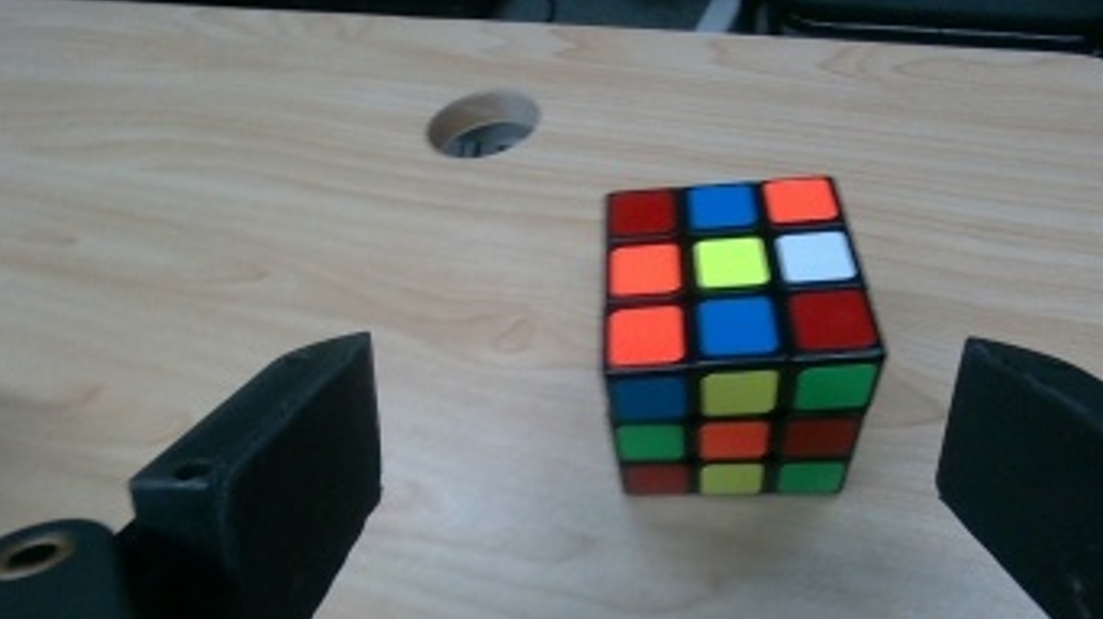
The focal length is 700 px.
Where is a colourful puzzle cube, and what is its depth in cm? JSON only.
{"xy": [743, 349], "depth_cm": 13.8}
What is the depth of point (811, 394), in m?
0.144
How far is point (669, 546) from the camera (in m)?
0.174
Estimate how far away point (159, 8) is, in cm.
43.3
